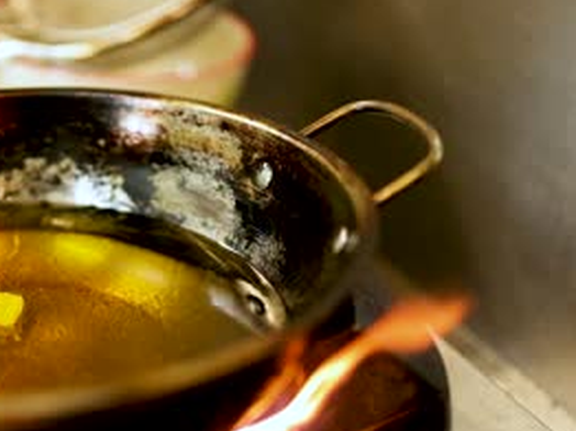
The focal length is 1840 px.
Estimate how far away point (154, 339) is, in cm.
83.1
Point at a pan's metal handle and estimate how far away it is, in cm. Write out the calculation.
Position in the image: (401, 119)
Endpoints: (333, 111), (436, 166)
Apparent size = √((436 - 333)² + (166 - 111)²) = 117 px
Real size ≈ 5.1 cm
Distance from the camera = focal length · real size / apparent size = 1840 · 5.1 / 117 = 80.2 cm
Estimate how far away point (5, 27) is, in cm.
107.9
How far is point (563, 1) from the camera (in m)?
0.896
